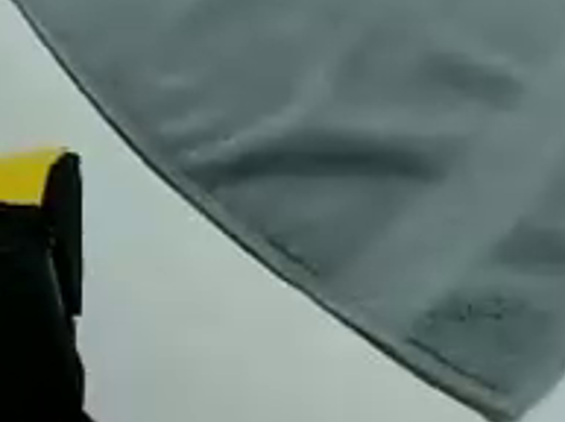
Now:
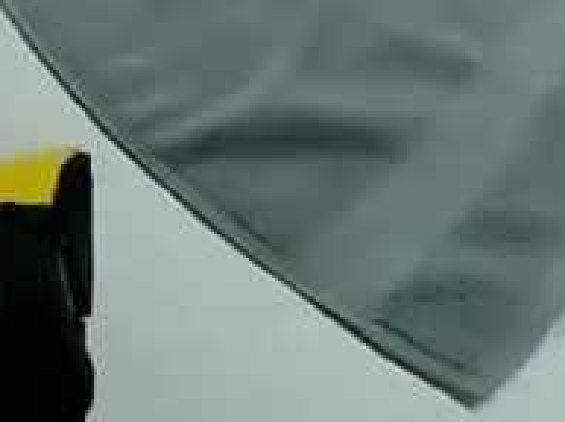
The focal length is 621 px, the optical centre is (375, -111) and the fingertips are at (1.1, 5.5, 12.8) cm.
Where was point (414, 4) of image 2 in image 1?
[455, 23]
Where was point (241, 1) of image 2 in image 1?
[278, 22]
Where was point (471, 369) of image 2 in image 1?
[504, 389]
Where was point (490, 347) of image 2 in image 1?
[523, 366]
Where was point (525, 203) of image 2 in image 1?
[564, 223]
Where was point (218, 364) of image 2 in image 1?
[248, 382]
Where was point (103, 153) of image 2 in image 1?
[126, 169]
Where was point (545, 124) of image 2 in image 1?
out of view
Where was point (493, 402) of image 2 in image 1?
[524, 421]
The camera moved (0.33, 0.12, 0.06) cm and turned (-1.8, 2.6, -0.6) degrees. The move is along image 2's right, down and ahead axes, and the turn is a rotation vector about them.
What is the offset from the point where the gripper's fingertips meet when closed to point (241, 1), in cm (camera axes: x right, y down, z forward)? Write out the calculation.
In image 1: (278, 22)
Lens distortion: small
Without the rotation = (278, 22) rotated by (1.8, -2.6, 0.6) degrees = (248, 2)
Parallax in x = 248 - 241 = 7 px, too small to triangulate
Depth by eye ≈ 34.5 cm
Right of the camera ≈ -7.6 cm
Down from the camera ≈ 6.4 cm
Offset = (right, down, depth) - fingertips = (-7.6, 6.4, 34.5) - (1.1, 5.5, 12.8) = (-8.7, 0.9, 21.7) cm
If I closed now, would that point be between the fingertips? no
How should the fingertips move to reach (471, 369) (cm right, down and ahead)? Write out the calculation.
In image 1: (504, 389)
Lens distortion: too large to triangulate
Depth by eye ≈ 17.9 cm
Right of the camera ≈ 3.6 cm
Down from the camera ≈ 18.0 cm
Offset = (right, down, depth) - fingertips = (3.6, 18.0, 17.9) - (1.1, 5.5, 12.8) = (2.5, 12.5, 5.1) cm
If I closed now, would that point be between the fingertips? no
